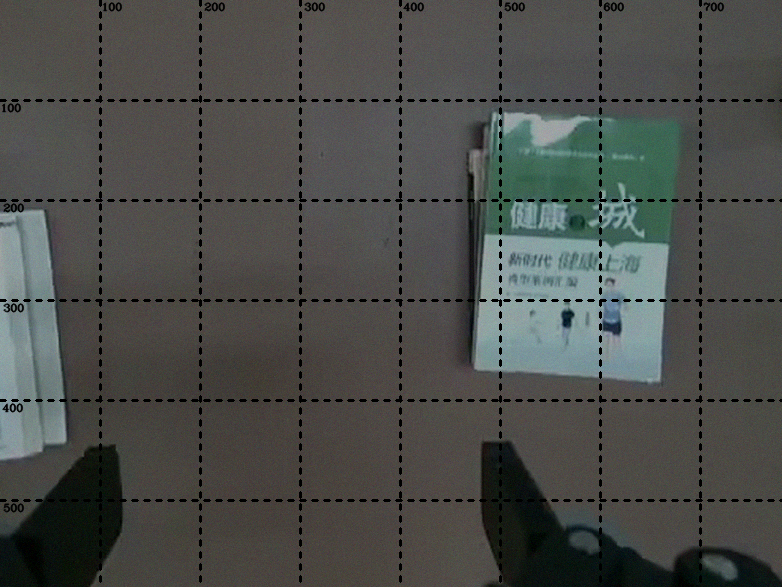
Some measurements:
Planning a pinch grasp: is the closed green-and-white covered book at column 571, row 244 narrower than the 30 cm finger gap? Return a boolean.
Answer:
true
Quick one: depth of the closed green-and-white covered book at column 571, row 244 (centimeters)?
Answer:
56.5 cm
